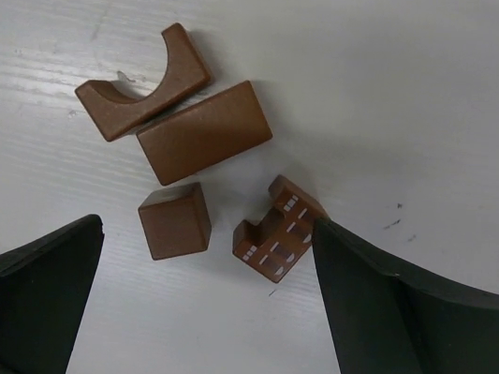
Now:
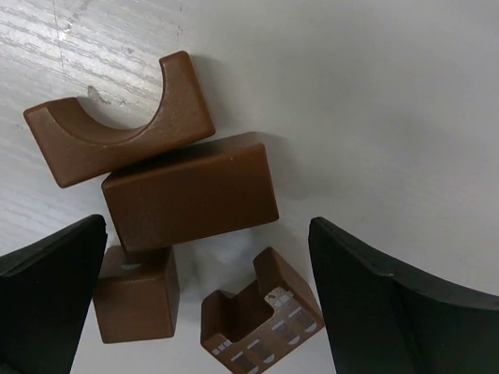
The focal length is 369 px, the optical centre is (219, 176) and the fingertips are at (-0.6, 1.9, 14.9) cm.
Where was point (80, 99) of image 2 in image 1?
[114, 82]
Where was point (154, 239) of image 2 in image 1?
[179, 169]
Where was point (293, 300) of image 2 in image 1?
[299, 203]
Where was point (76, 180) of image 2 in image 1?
[118, 133]
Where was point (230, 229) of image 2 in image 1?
[236, 150]
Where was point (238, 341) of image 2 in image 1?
[261, 245]
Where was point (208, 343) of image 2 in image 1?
[238, 251]
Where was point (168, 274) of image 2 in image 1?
[197, 199]
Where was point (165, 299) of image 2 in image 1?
[195, 217]
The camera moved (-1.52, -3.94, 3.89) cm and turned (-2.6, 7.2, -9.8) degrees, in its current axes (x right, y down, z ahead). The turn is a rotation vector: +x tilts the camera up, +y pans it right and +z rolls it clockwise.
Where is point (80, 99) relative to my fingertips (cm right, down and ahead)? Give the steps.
Match in image 1: (114, 82)
Lens distortion: small
Corrected for the turn = (114, 82) rotated by (2.6, -7.2, 9.8) degrees = (80, 38)
Shift in y = 38 - 99 = -61 px
Pixels from centre = 38 - 176 = -138 px
Depth = (focal length * move down - pixels from centre * move ahead) / shift = (369 * (-3.94) - (-138) * 3.89) / (-61) = (-1453.86 - (-536.82)) / (-61) = -917.04 / (-61) = 15.0 cm
Right of the camera = (x - centre x) * depth / focal length = (80 - 219) * 15.0 / 369 = -5.7 cm
Down from the camera = (y - centre y) * depth / focal length = (99 - 176) * 15.0 / 369 = -3.1 cm
From the fingertips = (right, down, depth) - fingertips = (-5.7, -3.1, 15.0) - (-0.6, 1.9, 14.9) = (-5.1, -5.0, 0.1) cm
If I closed now, would that point be between the fingertips? no
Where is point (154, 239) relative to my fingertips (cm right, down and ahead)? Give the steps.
Match in image 1: (179, 169)
Lens distortion: small
Corrected for the turn = (179, 169) rotated by (2.6, -7.2, 9.8) degrees = (135, 141)
Shift in y = 141 - 239 = -98 px
Pixels from centre = 141 - 176 = -35 px
Depth = (focal length * move down - pixels from centre * move ahead) / shift = (369 * (-3.94) - (-35) * 3.89) / (-98) = (-1453.86 - (-136.15)) / (-98) = -1317.71 / (-98) = 13.4 cm
Right of the camera = (x - centre x) * depth / focal length = (154 - 219) * 13.4 / 369 = -2.4 cm
Down from the camera = (y - centre y) * depth / focal length = (239 - 176) * 13.4 / 369 = 2.3 cm
From the fingertips = (right, down, depth) - fingertips = (-2.4, 2.3, 13.4) - (-0.6, 1.9, 14.9) = (-1.8, 0.4, -1.5) cm
If I closed now, would that point be between the fingertips? yes
